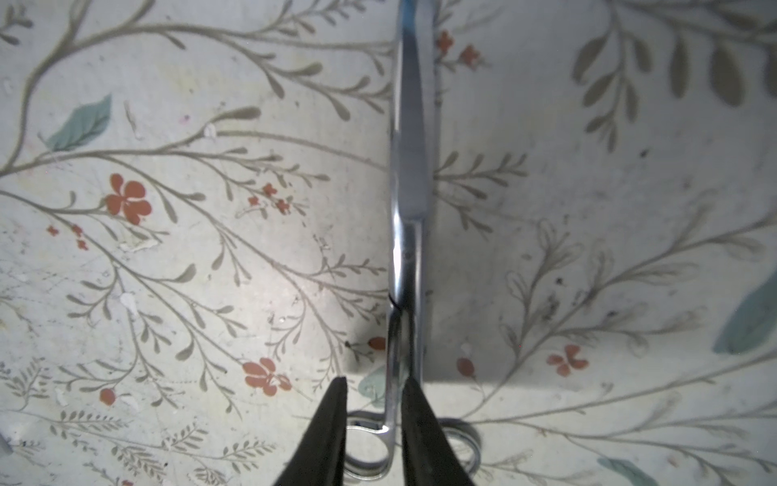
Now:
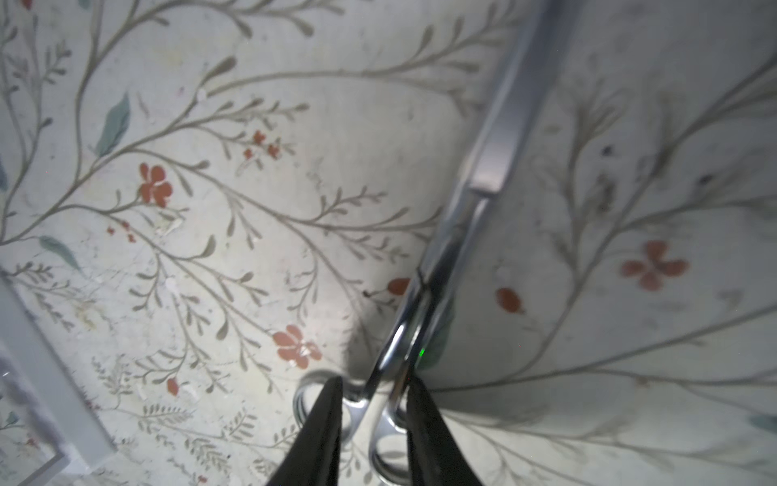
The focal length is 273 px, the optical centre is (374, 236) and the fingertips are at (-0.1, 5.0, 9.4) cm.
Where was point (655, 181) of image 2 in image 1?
[583, 308]
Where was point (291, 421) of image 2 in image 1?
[246, 438]
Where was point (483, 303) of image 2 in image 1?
[446, 367]
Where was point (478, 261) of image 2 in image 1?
[448, 336]
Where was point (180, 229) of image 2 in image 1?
[153, 250]
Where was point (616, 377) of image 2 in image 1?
[526, 428]
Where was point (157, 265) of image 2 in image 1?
[114, 278]
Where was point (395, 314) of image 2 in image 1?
[372, 364]
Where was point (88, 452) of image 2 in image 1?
out of view
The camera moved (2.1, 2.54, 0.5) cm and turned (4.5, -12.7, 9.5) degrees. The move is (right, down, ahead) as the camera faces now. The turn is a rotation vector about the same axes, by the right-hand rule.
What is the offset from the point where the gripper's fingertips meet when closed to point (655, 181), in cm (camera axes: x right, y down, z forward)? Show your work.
Match in image 1: (583, 308)
Lens distortion: small, but non-square pixels can throw off triangulation
Estimated depth: about 6.0 cm
Right of the camera = (x - centre x) * depth / focal length = (655 - 374) * 6.0 / 273 = 6.2 cm
Down from the camera = (y - centre y) * depth / focal length = (181 - 236) * 6.0 / 273 = -1.2 cm
From the fingertips = (right, down, depth) - fingertips = (6.2, -1.2, 6.0) - (-0.1, 5.0, 9.4) = (6.3, -6.2, -3.4) cm
If I closed now, would that point be between the fingertips? no
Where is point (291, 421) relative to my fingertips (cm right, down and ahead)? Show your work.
Match in image 1: (246, 438)
Lens distortion: small
Corrected for the turn = (246, 438) rotated by (-4.5, 12.7, -9.5) degrees = (344, 473)
Shift in x = 344 - 291 = 53 px
Pixels from centre = 344 - 374 = -30 px
Depth = (focal length * move right - pixels from centre * move ahead) / shift = (273 * 2.1 - (-30) * 0.5) / 53 = (573.3 - (-15)) / 53 = 588.3 / 53 = 11.1 cm
Right of the camera: about -3.4 cm
Down from the camera: about 7.1 cm
From the fingertips = (right, down, depth) - fingertips = (-3.4, 7.1, 11.1) - (-0.1, 5.0, 9.4) = (-3.3, 2.1, 1.7) cm
If I closed now, would that point be between the fingertips? no
